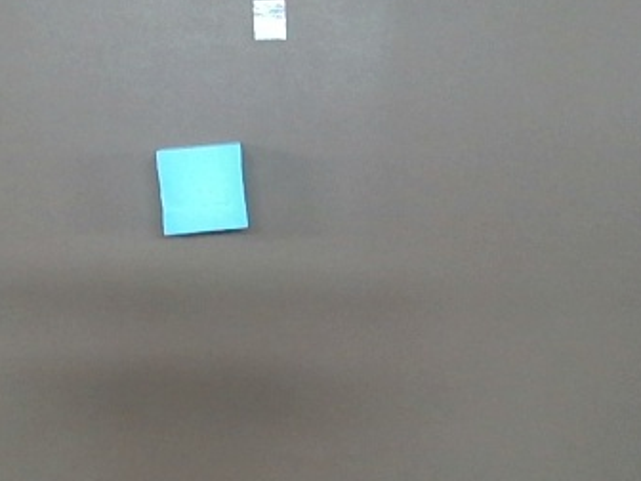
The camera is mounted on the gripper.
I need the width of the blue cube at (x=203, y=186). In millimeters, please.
The blue cube at (x=203, y=186) has a width of 65 millimeters.

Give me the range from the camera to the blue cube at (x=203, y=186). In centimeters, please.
From the lens, the blue cube at (x=203, y=186) is about 55.1 centimeters away.

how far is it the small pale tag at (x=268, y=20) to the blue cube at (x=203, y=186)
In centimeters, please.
The distance separating the small pale tag at (x=268, y=20) and the blue cube at (x=203, y=186) is roughly 13.4 centimeters.

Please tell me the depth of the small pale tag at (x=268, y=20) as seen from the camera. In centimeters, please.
The estimated depth of the small pale tag at (x=268, y=20) from the camera is 55.5 centimeters.

